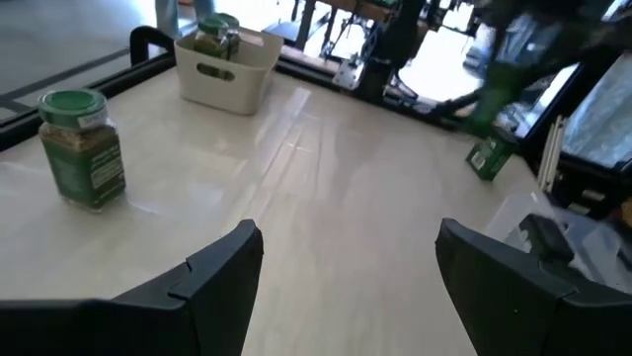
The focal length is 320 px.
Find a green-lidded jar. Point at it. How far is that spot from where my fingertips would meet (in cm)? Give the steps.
Where the fingertips would meet: at (348, 237), depth ≈ 11.0 cm
Green-lidded jar: at (77, 129), depth ≈ 26.1 cm
Ahead = object depth - fingertip depth = 26.1 - 11.0 = 15.1 cm
Right of the fingertips ≈ -20.9 cm
Down from the fingertips ≈ -6.2 cm
Distance = sqrt(ahead^2 + right^2 + down^2) = sqrt(15.1^2 + (-20.9)^2 + (-6.2)^2) = 26.5 cm
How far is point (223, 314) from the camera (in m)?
0.07
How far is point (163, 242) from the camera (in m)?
0.31
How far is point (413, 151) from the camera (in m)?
0.56
